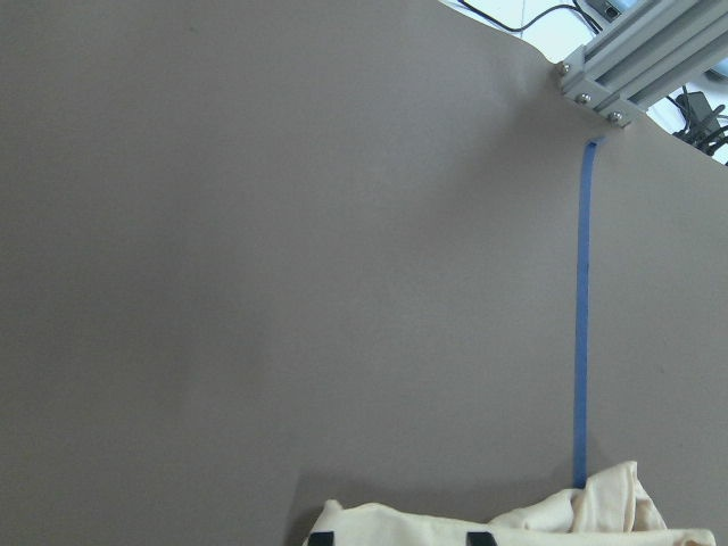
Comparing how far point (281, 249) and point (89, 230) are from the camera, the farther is point (281, 249).
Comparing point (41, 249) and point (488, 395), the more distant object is point (488, 395).
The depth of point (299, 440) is 25.0 centimeters.
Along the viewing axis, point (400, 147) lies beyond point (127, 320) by 9.3 centimeters.
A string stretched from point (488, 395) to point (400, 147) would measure 15.7 centimeters.
